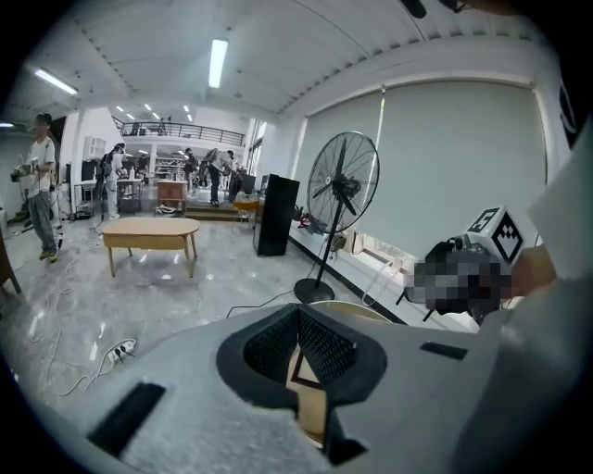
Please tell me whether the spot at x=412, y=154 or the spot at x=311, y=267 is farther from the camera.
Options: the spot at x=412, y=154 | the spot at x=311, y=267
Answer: the spot at x=311, y=267
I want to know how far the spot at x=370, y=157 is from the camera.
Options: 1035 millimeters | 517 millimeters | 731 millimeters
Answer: 731 millimeters
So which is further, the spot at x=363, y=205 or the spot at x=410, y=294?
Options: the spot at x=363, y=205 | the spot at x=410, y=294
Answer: the spot at x=363, y=205
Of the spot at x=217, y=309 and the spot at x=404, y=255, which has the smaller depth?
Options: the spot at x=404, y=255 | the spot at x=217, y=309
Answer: the spot at x=217, y=309
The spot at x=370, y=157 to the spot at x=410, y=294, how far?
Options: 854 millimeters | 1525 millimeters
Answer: 854 millimeters
